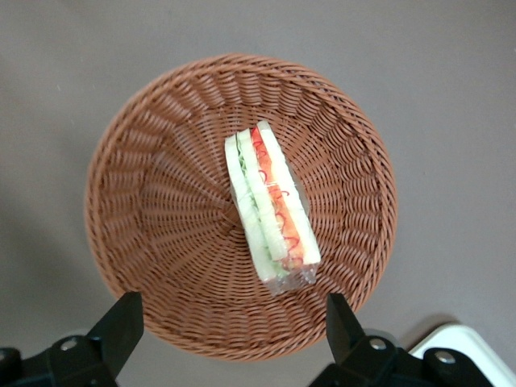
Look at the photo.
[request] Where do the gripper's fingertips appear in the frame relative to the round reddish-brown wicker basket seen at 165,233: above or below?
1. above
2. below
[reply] 2. below
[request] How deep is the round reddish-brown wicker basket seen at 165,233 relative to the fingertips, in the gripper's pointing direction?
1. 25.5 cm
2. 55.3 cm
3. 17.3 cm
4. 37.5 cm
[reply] 3. 17.3 cm
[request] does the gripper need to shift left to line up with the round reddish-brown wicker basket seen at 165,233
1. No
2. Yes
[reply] 2. Yes
